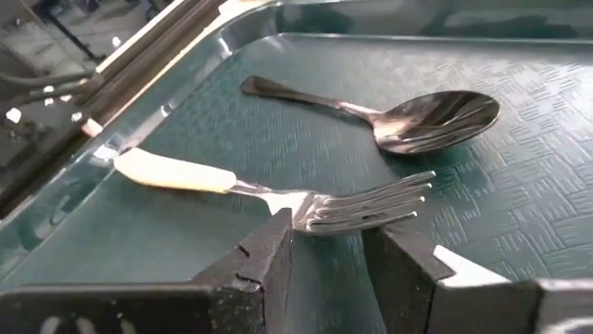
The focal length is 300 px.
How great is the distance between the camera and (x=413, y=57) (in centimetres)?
17.0

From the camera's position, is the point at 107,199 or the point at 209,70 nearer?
the point at 107,199

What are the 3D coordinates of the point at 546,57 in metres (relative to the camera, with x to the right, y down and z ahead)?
(0.111, -0.050, 0.136)

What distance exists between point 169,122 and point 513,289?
0.765 ft

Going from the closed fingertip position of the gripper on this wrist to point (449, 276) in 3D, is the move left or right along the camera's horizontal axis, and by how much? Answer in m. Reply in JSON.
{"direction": "right", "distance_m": 0.019}

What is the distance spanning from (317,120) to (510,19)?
107mm

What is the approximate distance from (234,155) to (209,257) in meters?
0.062

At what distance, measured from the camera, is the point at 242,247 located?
0.240ft

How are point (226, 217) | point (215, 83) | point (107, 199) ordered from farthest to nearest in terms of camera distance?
point (215, 83), point (107, 199), point (226, 217)

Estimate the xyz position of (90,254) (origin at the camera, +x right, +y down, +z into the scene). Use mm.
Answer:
(-122, 50, 173)

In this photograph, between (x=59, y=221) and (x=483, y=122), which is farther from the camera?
(x=59, y=221)

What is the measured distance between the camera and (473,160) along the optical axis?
12.0 centimetres

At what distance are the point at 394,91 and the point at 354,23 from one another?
0.070m

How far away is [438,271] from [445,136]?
0.075 meters

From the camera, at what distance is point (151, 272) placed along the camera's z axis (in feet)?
0.483

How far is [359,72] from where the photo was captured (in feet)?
0.590

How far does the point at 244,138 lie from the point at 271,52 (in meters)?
0.087

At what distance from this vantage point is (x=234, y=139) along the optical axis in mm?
187

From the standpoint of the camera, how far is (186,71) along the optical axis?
240 mm

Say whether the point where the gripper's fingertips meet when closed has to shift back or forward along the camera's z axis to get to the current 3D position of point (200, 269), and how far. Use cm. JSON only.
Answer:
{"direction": "forward", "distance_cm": 2.7}

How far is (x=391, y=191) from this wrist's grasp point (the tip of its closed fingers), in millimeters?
26

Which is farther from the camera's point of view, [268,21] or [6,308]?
[268,21]

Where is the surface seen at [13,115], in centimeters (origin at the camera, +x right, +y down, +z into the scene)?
(-24.2, -4.4, 25.2)

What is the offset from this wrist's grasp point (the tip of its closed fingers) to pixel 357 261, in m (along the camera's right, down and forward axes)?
(0.011, 0.017, 0.005)

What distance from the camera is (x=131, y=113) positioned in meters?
0.224

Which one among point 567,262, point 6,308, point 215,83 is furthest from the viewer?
point 215,83

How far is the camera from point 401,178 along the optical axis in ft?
0.390
